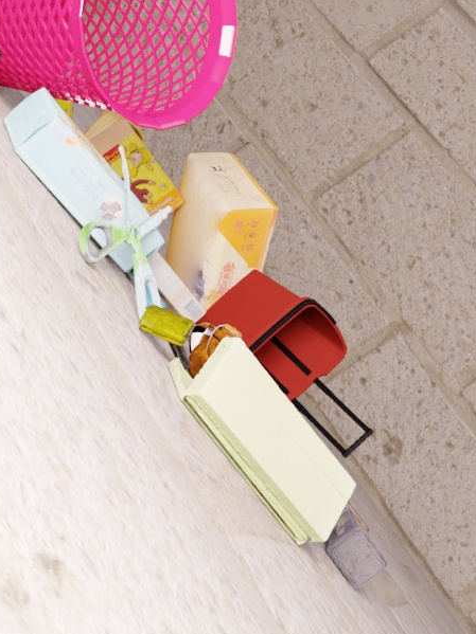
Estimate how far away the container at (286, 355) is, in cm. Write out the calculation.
Edge pixels: (223, 294), (372, 433)
Physical span ≈ 22.6 cm
Span in the image = sqrt((372 - 223)^2 + (433 - 294)^2) = 204 px
Focal length ≈ 970 px
Distance from the camera = focal length * physical span / span in the image = 970 * 22.6 / 204 = 107.5 cm
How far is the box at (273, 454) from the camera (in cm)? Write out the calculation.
Edge pixels: (175, 359), (322, 543)
Physical span ≈ 19.6 cm
Span in the image = sqrt((322 - 175)^2 + (543 - 359)^2) = 236 px
Distance from the camera = focal length * physical span / span in the image = 970 * 19.6 / 236 = 80.6 cm
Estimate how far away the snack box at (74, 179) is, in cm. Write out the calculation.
Edge pixels: (19, 102), (148, 255)
Physical span ≈ 18.4 cm
Span in the image = sqrt((148 - 19)^2 + (255 - 102)^2) = 200 px
Distance from the camera = focal length * physical span / span in the image = 970 * 18.4 / 200 = 89.2 cm
